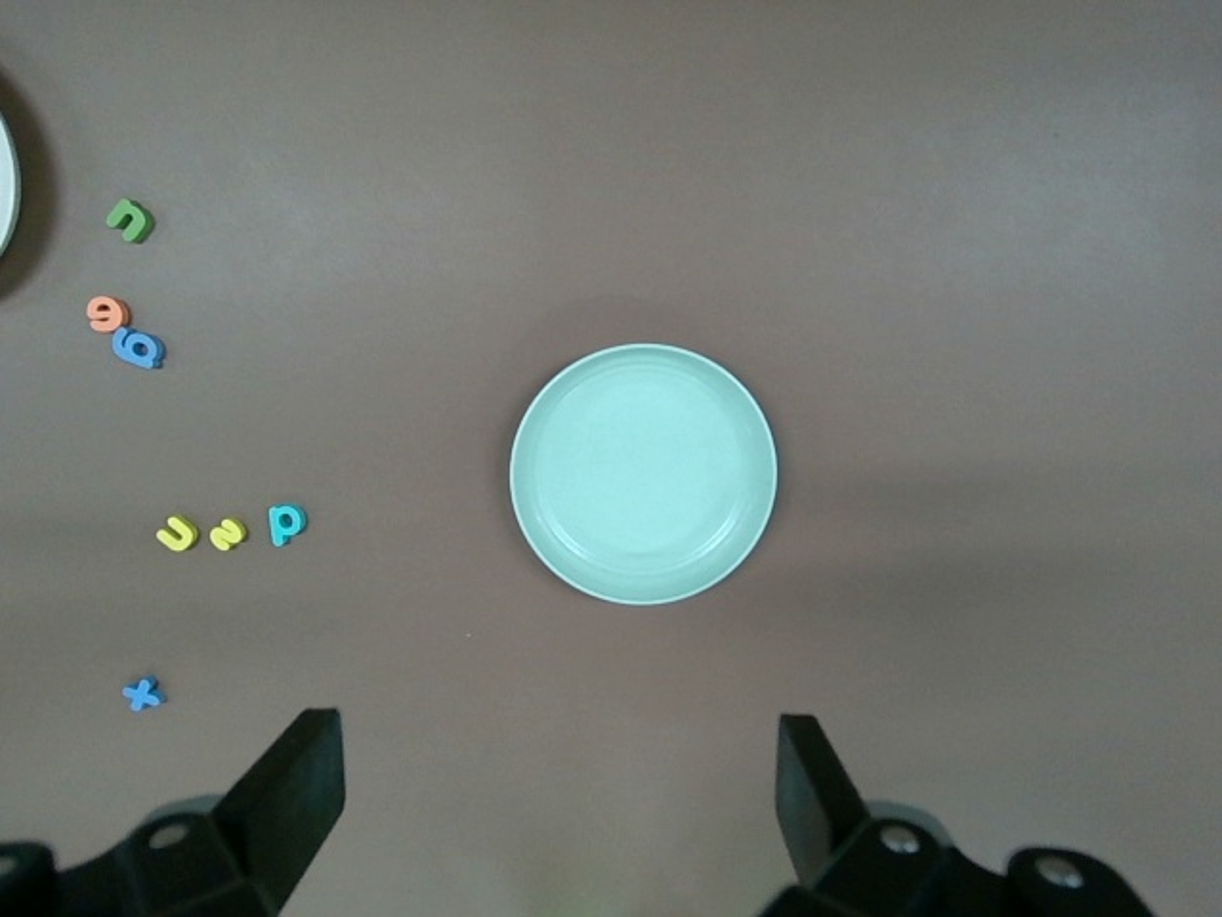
width (the mint-green plate at pixel column 642, row 467): 198 millimetres
measured depth of the mint-green plate at pixel column 642, row 467: 568 millimetres
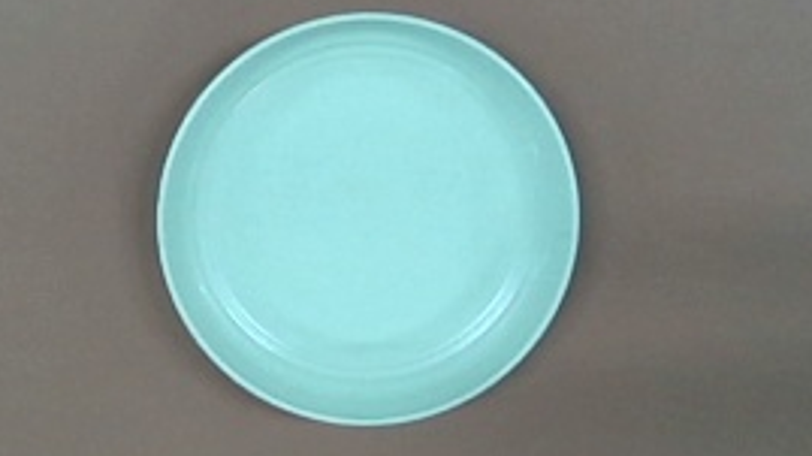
measured depth of the mint-green plate at pixel column 366, row 206: 568 millimetres
